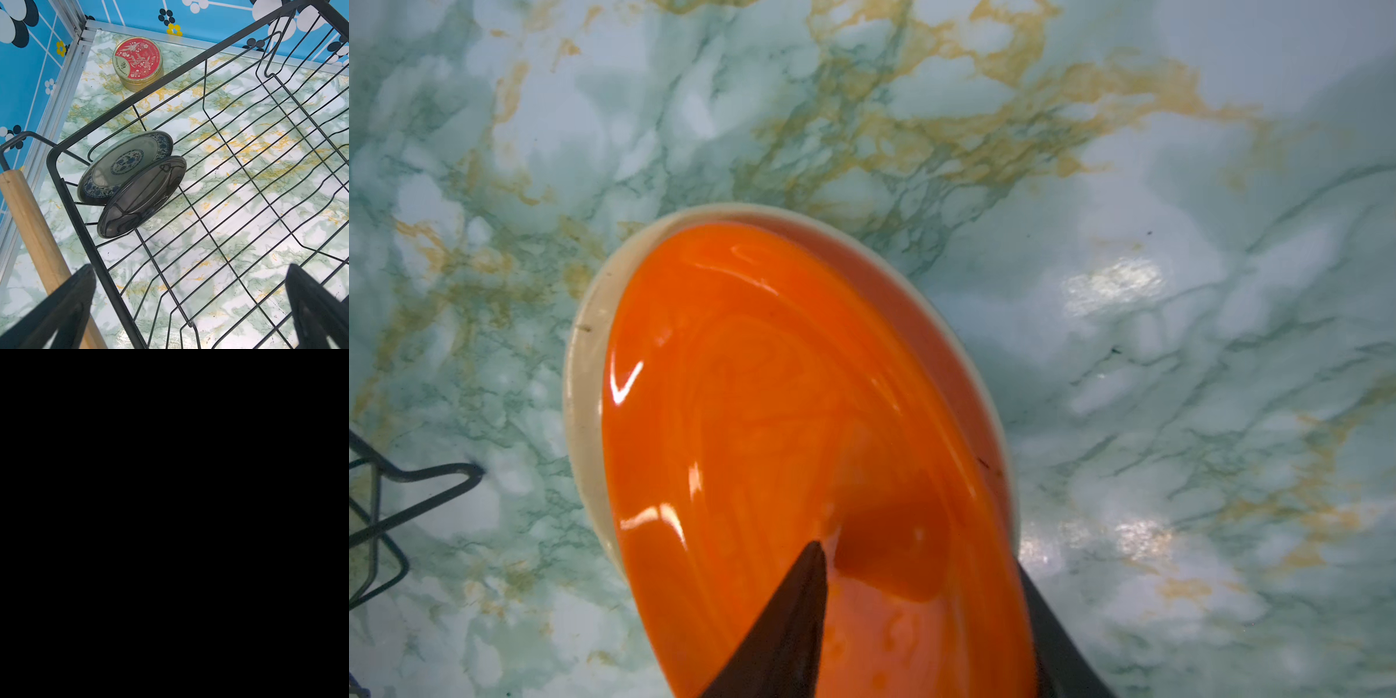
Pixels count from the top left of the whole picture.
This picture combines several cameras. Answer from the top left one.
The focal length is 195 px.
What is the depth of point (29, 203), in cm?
16.8
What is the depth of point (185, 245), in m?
0.345
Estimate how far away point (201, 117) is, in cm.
40.5
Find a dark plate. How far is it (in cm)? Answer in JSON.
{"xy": [142, 196], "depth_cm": 29.2}
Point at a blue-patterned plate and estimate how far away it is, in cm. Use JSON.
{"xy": [121, 166], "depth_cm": 29.3}
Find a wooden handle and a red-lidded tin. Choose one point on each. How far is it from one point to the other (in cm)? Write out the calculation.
Wooden handle: pixel (31, 226), depth ≈ 16.0 cm
Red-lidded tin: pixel (138, 61), depth ≈ 38.8 cm
Gap in the image plane ≈ 23.8 cm
Depth gap = 38.8 - 16.0 = 22.8 cm
Straight-line distance = √(gap in the image plane² + depth gap²) = √(23.8² + 22.8²) = 33.0 cm
